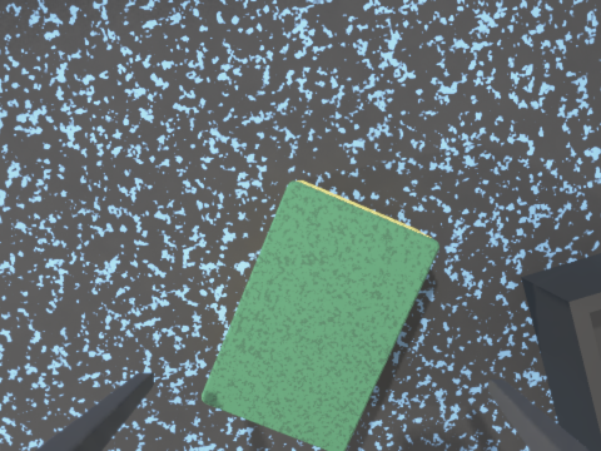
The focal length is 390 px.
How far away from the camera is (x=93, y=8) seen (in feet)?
0.633

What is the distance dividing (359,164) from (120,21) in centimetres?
13.3

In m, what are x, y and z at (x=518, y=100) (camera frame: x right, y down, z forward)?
(0.107, -0.061, 0.184)

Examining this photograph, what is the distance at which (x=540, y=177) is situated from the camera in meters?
0.187

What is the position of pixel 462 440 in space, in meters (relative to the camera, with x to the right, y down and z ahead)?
(0.089, 0.118, 0.208)

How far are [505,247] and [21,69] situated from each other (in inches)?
9.99

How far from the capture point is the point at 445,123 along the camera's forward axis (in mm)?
188

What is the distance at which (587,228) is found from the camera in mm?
189

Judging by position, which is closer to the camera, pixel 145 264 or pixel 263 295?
pixel 263 295

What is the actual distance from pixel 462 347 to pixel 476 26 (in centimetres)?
16.1

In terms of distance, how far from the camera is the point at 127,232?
20.6cm

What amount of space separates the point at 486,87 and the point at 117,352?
23.2 centimetres

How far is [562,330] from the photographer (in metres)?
0.167

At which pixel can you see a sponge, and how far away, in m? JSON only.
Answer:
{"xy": [318, 317], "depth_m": 0.164}

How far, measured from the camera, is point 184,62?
0.633ft

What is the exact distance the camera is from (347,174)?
0.194m

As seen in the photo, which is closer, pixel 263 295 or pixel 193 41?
pixel 263 295
